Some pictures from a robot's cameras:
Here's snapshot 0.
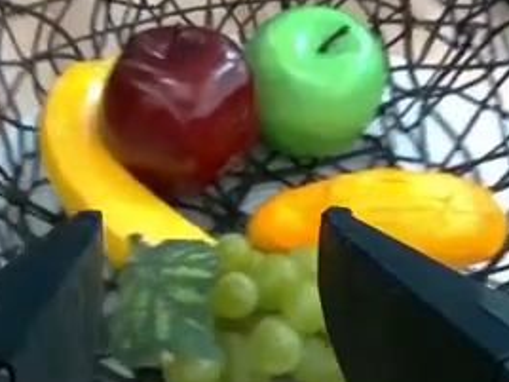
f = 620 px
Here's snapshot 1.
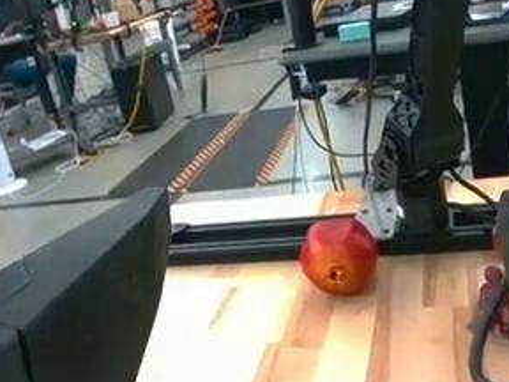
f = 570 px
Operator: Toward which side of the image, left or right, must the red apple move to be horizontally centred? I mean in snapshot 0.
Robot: right
